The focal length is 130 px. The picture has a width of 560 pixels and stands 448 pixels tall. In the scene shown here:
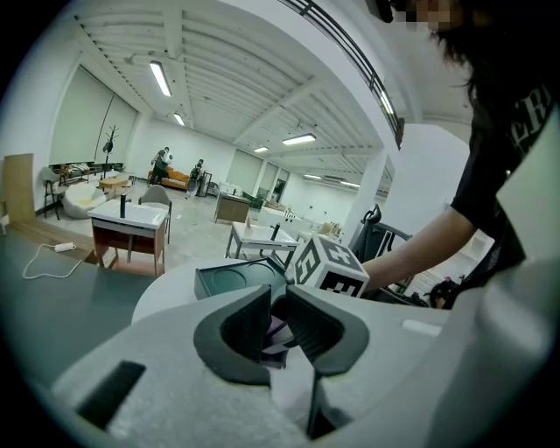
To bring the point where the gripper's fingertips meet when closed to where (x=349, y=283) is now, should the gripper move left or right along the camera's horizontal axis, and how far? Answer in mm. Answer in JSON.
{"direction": "right", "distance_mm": 65}

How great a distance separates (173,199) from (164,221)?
3.26 metres

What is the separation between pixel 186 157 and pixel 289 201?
14.216ft

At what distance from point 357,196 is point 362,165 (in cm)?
211.0

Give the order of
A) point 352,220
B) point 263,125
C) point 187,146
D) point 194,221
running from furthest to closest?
point 187,146 → point 263,125 → point 194,221 → point 352,220

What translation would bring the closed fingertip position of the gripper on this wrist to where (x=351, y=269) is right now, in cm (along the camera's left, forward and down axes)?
(-6.8, 1.7, -0.2)

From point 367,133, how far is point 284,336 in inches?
121.04

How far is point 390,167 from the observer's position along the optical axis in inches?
90.85

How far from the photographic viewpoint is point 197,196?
184.83 inches

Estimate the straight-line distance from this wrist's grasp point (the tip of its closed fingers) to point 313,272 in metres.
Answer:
0.04

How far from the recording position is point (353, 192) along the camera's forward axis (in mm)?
4286

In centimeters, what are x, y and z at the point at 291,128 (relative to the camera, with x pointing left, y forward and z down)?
(-29.2, 291.7, -234.6)

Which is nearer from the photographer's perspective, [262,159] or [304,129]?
[304,129]

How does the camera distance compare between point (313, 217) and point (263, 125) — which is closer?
point (263, 125)

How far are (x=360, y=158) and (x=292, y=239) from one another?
3.12 metres

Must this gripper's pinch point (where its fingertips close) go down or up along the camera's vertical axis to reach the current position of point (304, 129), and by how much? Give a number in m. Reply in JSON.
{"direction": "up", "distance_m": 2.252}

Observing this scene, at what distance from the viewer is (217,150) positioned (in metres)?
4.48

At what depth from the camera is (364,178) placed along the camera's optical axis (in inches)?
79.88

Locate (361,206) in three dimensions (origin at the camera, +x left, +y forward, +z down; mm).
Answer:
(-1365, 2003, -257)

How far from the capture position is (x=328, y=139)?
283.4 centimetres

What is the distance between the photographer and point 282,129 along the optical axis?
3.13 metres

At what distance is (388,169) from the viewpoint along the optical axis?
2.42 metres

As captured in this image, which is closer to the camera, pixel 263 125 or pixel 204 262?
pixel 204 262

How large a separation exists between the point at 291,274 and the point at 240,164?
5179 mm

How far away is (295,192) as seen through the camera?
188.50 inches

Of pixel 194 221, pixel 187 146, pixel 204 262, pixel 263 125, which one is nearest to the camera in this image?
pixel 204 262

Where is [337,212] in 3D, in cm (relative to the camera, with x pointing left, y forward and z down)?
(-209.2, 461.5, -33.8)
